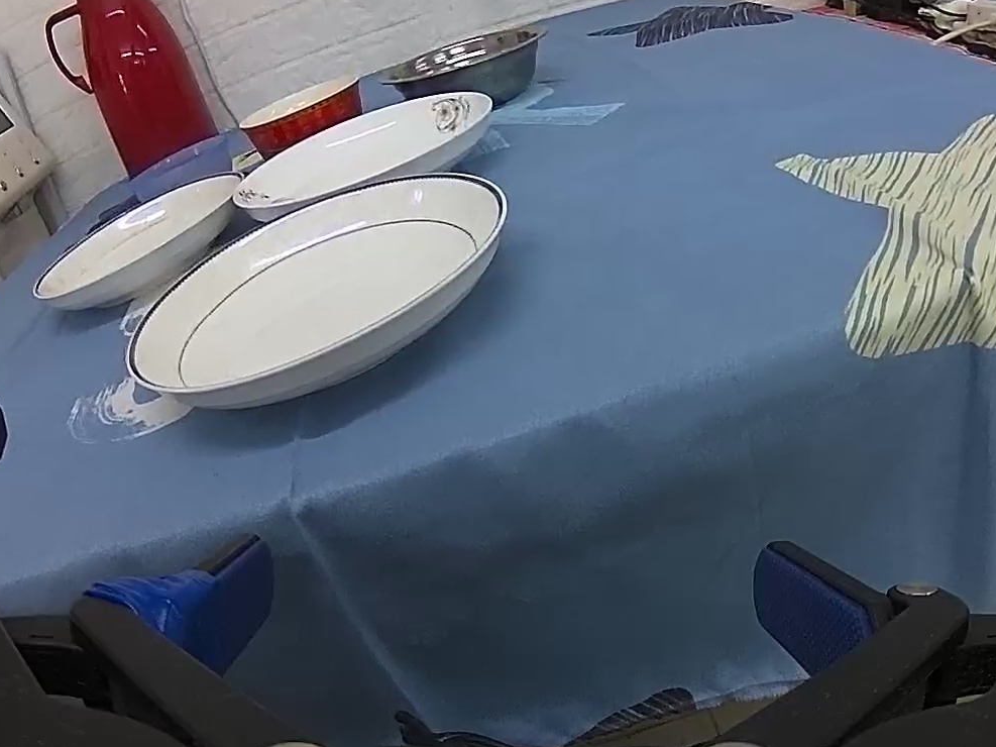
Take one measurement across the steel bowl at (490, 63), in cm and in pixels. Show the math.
Real size ≈ 11.2 cm
Edges: (399, 91), (536, 60)
Size in the image = √((536 − 399)² + (91 − 60)²) = 140 px
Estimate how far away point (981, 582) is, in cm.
26.2
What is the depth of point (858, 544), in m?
0.253
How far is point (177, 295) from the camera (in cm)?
34.6
